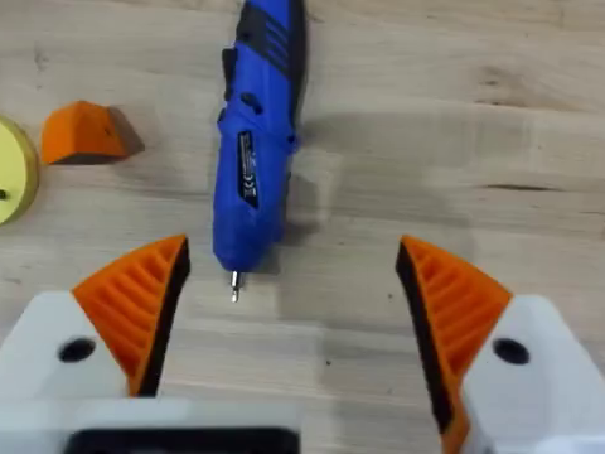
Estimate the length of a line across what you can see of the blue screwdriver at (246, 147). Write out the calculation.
Actual span ≈ 5.2 cm
Opposite edges: (219, 145), (294, 151)
Span in pixels = sqrt((294 - 219)^2 + (151 - 145)^2) = 75 px
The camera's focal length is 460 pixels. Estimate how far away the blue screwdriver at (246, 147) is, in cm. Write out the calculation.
Depth = focal length * actual span / span in pixels = 460 * 5.2 / 75 = 31.9 cm
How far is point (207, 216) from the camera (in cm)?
35.4
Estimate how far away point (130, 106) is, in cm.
34.3
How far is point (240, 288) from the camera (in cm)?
35.6
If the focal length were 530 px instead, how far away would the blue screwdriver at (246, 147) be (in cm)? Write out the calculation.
Depth = focal length * actual span / span in pixels = 530 * 5.2 / 75 = 36.7 cm
